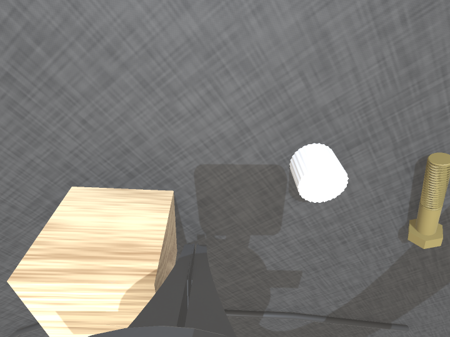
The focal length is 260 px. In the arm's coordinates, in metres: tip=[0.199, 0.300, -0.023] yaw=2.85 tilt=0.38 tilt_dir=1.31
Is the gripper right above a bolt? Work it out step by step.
Bolt: at (431, 203)
Going straight down, the gripper lands at: (199, 212)
Gap right in the picture ≈ 0.120 m
Gap up in the picture ≈ 0.021 m
Picture right, in the arm's axes = (cos(yaw), sin(yaw)) = (cos(2.85), sin(2.85)) = (-0.958, 0.287)
Picture up, in the arm's axes = (-sin(yaw), cos(yaw)) = (-0.287, -0.958)
Move = gap right * picture right + gap up * picture up = 0.120 * (-0.958, 0.287) + 0.021 * (-0.287, -0.958) = (-0.121, 0.014) m
Target = tip + move = (0.199, 0.300) + (-0.121, 0.014) = (0.078, 0.314) m
Length of the move = sqrt((-0.121)^2 + 0.014^2) = 0.122 m
Lined up (within 0.02 m)? 0.122 >= 0.02, so no
